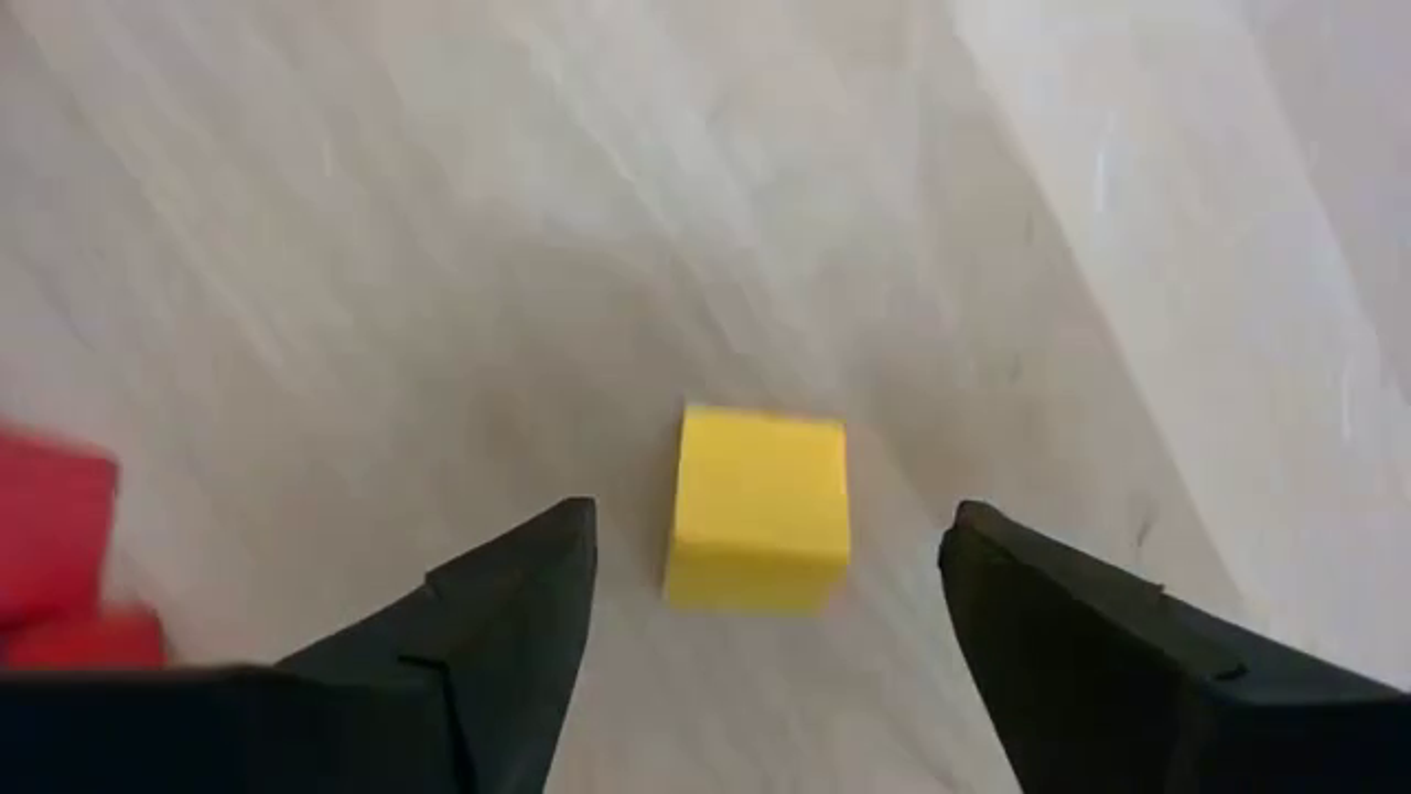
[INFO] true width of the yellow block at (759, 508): 31 mm
